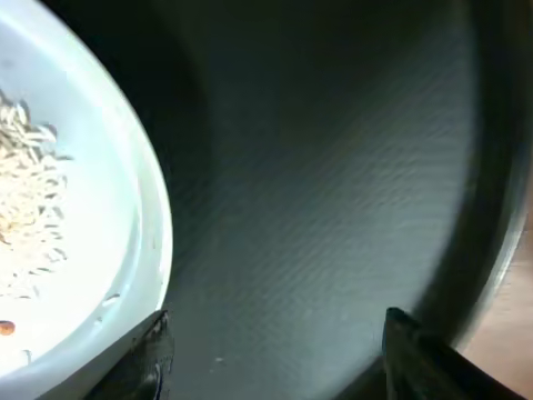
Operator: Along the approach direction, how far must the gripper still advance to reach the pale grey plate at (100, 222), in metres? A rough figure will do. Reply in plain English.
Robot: The pale grey plate at (100, 222) is 0.06 meters ahead.
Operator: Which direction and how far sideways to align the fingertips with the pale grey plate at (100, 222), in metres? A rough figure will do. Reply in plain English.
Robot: Close to 0.07 meters to the left.
